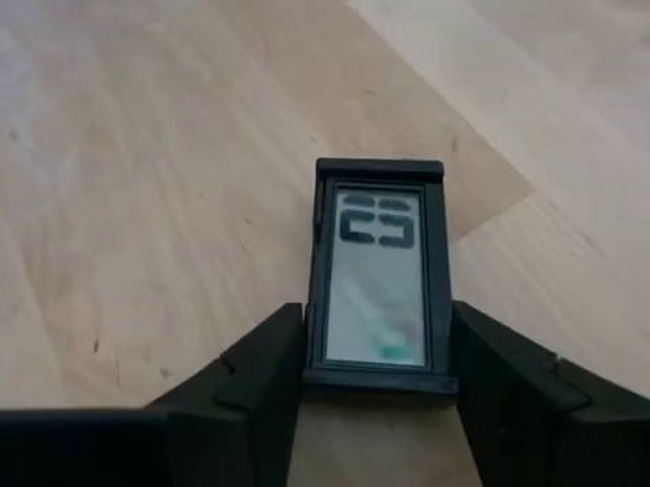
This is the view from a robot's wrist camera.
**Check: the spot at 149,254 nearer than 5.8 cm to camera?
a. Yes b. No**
b

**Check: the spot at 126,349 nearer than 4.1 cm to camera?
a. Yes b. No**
b

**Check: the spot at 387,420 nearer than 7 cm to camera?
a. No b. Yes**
a

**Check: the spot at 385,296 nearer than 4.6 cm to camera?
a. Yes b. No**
b

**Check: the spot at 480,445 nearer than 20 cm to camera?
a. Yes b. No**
a

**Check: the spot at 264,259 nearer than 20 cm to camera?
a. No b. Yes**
b

